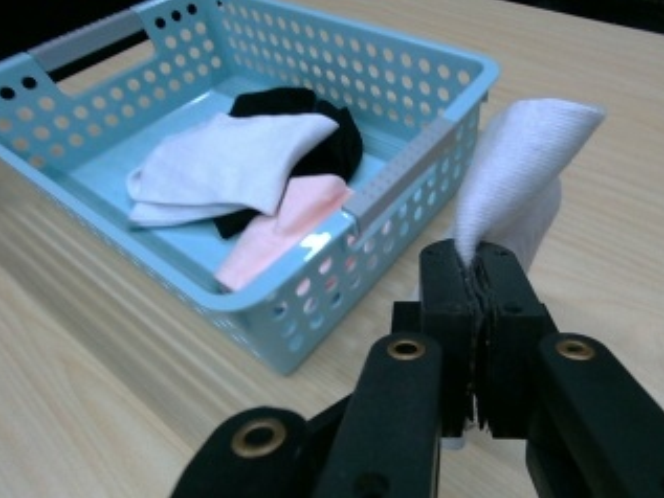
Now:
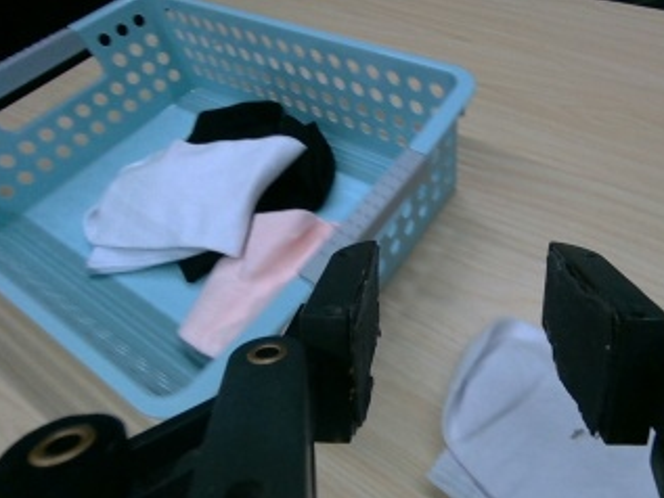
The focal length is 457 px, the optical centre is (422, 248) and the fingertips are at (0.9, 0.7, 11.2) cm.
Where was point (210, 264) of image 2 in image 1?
[245, 222]
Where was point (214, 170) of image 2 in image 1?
[254, 139]
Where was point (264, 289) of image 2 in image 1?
[296, 243]
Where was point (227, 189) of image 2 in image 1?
[267, 155]
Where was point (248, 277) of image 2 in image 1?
[281, 232]
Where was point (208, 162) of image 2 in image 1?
[249, 132]
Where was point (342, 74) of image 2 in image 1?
[377, 62]
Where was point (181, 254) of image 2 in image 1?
[219, 210]
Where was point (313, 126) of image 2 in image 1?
[345, 110]
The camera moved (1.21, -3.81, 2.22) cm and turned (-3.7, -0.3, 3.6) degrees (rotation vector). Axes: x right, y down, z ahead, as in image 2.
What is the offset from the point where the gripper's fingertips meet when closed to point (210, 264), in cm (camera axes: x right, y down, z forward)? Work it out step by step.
Match in image 1: (245, 222)
Lens distortion: small
Without the rotation = (245, 222) rotated by (3.7, 0.3, -3.6) degrees = (245, 204)
Disparity in y = 204 − 264 = -60 px
Pixels from centre = 204 − 248 = -44 px
Depth = (focal length × move down − pixels from centre × move ahead) / disparity = (457 × (-3.81) − (-44) × 2.22) / (-60) = (-1741.17 − (-97.68)) / (-60) = -1643.49 / (-60) = 27.4 cm
Right of the camera = (x − centre x) × depth / focal length = (210 − 422) × 27.4 / 457 = -12.7 cm
Down from the camera = (y − centre y) × depth / focal length = (264 − 248) × 27.4 / 457 = 1.0 cm
Offset = (right, down, depth) − fingertips = (-12.7, 1.0, 27.4) − (0.9, 0.7, 11.2) = (-13.6, 0.3, 16.2) cm
Would closing now pinch that exact spot? no
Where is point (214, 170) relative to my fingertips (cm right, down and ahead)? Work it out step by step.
Match in image 1: (254, 139)
Lens distortion: small
Without the rotation = (254, 139) rotated by (3.7, 0.3, -3.6) degrees = (246, 118)
Disparity in y = 118 − 170 = -52 px
Pixels from centre = 118 − 248 = -130 px
Depth = (focal length × move down − pixels from centre × move ahead) / disparity = (457 × (-3.81) − (-130) × 2.22) / (-52) = (-1741.17 − (-288.6)) / (-52) = -1452.57 / (-52) = 27.9 cm
Right of the camera = (x − centre x) × depth / focal length = (214 − 422) × 27.9 / 457 = -12.7 cm
Down from the camera = (y − centre y) × depth / focal length = (170 − 248) × 27.9 / 457 = -4.8 cm
Offset = (right, down, depth) − fingertips = (-12.7, -4.8, 27.9) − (0.9, 0.7, 11.2) = (-13.6, -5.5, 16.7) cm
Would closing now pinch that exact spot? no
